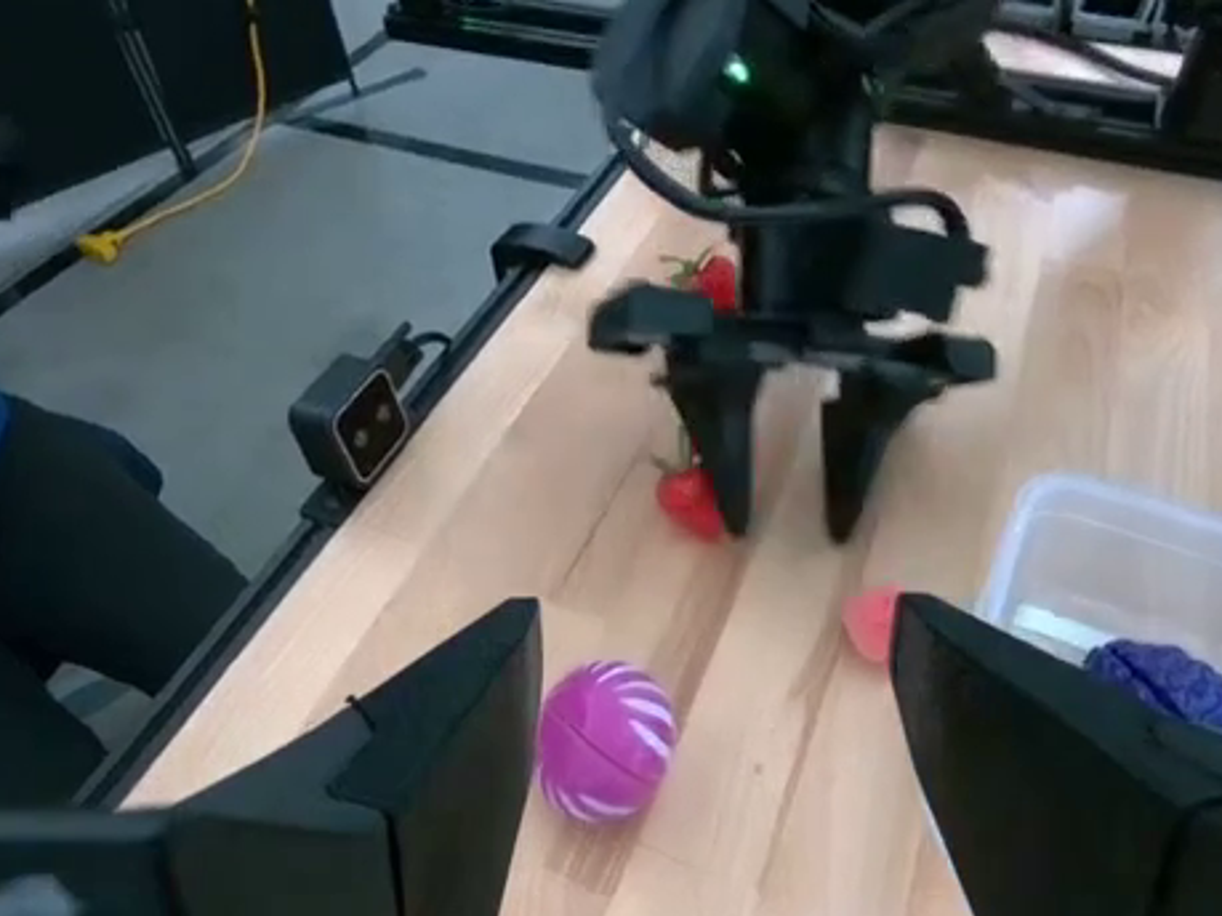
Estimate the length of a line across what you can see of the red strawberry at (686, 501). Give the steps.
Actual size ≈ 3.0 cm
Opposite edges: (677, 472), (698, 535)
Size in pixels = √((698 − 677)² + (535 − 472)²) = 66 px
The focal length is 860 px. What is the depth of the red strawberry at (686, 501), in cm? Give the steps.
Depth = focal length × actual size ÷ size in pixels = 860 × 3.0 ÷ 66 = 39.1 cm
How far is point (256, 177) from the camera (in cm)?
220.2
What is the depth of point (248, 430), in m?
1.618
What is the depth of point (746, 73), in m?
0.313
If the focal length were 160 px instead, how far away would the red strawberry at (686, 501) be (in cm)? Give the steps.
Depth = focal length × actual size ÷ size in pixels = 160 × 3.0 ÷ 66 = 7.3 cm
